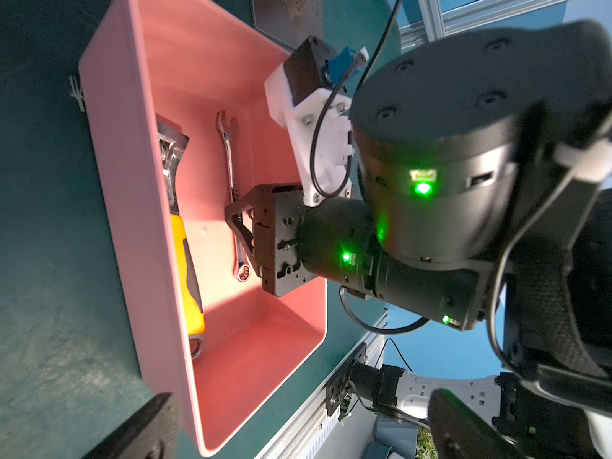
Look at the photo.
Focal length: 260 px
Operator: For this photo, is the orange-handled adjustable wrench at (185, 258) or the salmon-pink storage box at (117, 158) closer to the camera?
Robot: salmon-pink storage box
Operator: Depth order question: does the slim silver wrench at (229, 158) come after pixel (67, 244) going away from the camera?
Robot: Yes.
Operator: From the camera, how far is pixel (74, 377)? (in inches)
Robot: 6
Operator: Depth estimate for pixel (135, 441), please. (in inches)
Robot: 3
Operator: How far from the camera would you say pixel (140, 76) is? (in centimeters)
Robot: 11
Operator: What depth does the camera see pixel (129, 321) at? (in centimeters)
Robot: 18
